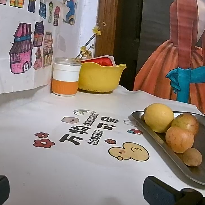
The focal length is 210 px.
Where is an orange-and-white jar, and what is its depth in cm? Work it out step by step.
Position in the image: (64, 80)
Opposite edges: (52, 75), (78, 78)
Size in the image = √((78 - 52)² + (78 - 75)²) = 26 px
Actual size ≈ 7.8 cm
Distance = focal length × actual size / size in the image = 210 × 7.8 / 26 = 63.0 cm
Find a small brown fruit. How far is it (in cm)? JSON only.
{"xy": [192, 157], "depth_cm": 26.2}
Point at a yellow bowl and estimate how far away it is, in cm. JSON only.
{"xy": [99, 78], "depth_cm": 65.2}
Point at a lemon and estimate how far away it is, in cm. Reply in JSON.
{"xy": [159, 117], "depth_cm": 36.7}
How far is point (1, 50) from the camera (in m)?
0.369
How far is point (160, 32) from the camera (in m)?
0.914
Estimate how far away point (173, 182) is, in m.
0.229
